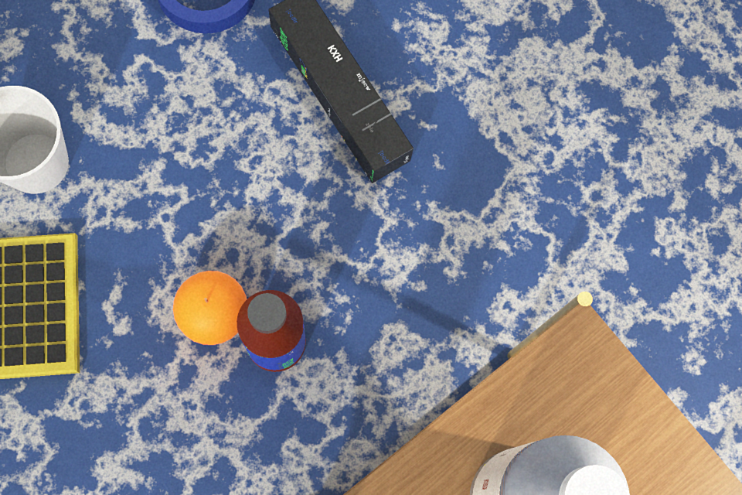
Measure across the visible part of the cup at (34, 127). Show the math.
Real size ≈ 9.7 cm
Edges: (34, 90), (34, 192)
Apparent size = 192 − 90 = 102 px
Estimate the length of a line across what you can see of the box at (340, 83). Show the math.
Real size ≈ 5.1 cm
Edges: (318, 98), (362, 70)
Apparent size = √((362 − 318)² + (98 − 70)²) = 52 px
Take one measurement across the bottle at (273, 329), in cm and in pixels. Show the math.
Real size ≈ 5.2 cm
Edges: (241, 341), (302, 320)
Apparent size = √((302 − 241)² + (341 − 320)²) = 65 px
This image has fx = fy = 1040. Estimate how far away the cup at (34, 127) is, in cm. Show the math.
Distance = focal length × real size / apparent size = 1040 × 9.7 / 102 = 98.9 cm
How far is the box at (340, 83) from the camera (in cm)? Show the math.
Distance = focal length × real size / apparent size = 1040 × 5.1 / 52 = 102.0 cm
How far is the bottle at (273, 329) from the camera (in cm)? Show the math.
Distance = focal length × real size / apparent size = 1040 × 5.2 / 65 = 83.2 cm
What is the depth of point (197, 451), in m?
0.945
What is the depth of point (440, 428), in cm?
68.0
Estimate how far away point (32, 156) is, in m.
1.000
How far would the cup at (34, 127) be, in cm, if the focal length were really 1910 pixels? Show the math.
Distance = focal length × real size / apparent size = 1910 × 9.7 / 102 = 181.6 cm
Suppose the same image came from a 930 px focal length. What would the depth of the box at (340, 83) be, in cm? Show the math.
Distance = focal length × real size / apparent size = 930 × 5.1 / 52 = 91.2 cm
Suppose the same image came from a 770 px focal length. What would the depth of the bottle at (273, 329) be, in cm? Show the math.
Distance = focal length × real size / apparent size = 770 × 5.2 / 65 = 61.6 cm
